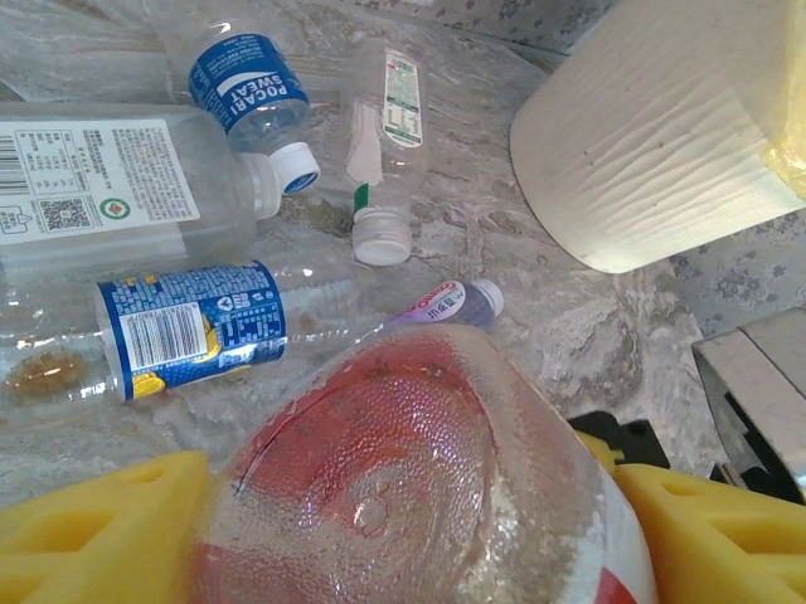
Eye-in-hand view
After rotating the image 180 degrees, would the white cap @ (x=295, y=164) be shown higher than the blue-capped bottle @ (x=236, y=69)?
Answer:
yes
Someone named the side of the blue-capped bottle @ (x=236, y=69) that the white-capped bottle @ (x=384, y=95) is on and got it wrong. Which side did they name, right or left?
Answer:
left
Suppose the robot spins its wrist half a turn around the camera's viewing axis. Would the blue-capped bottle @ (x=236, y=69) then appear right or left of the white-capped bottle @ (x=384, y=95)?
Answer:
right
